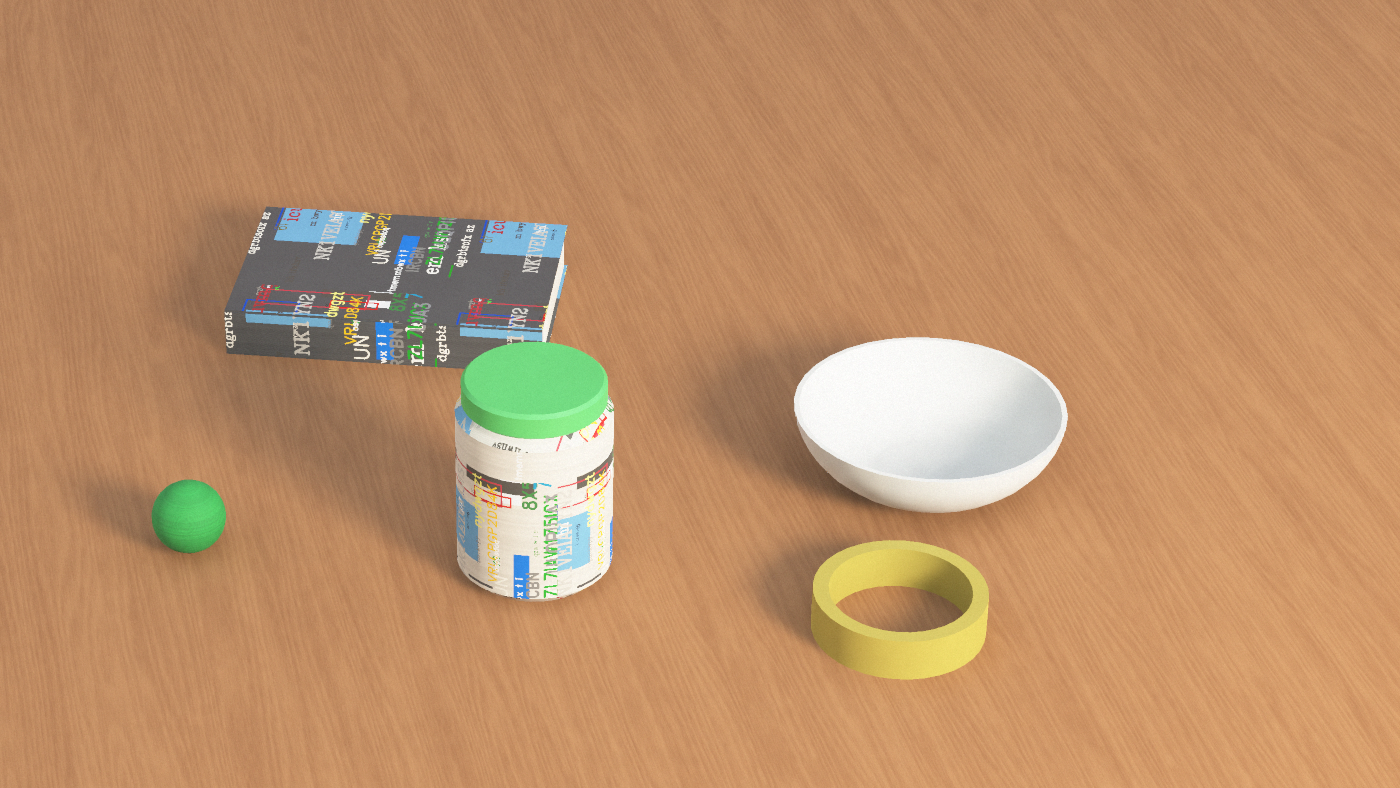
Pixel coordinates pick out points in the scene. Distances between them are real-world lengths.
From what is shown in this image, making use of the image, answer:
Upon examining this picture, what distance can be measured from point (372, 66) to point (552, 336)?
15.15 inches

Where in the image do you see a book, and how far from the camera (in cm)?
[393,287], 202.2 cm

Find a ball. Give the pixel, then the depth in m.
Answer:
(188, 516), 1.807 m

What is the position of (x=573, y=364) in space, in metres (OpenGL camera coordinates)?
(-0.067, 0.016, -1.782)

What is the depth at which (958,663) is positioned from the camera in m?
1.758

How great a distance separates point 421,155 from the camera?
2.229 meters

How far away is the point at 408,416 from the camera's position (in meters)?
1.955

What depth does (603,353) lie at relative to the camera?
6.628 feet

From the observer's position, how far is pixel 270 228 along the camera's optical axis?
2.080 meters

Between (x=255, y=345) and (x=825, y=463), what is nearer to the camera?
(x=825, y=463)

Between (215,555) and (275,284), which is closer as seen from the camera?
(215,555)

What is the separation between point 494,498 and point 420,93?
606 mm

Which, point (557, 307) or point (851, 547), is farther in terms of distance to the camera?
point (557, 307)

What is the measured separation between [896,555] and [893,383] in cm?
17.2

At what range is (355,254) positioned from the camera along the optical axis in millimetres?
2055

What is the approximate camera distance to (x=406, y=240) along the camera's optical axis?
207.1 centimetres

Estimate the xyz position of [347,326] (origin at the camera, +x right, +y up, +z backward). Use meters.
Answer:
(-0.208, 0.040, -1.993)

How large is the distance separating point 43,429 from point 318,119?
411mm

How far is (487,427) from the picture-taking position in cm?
174.9
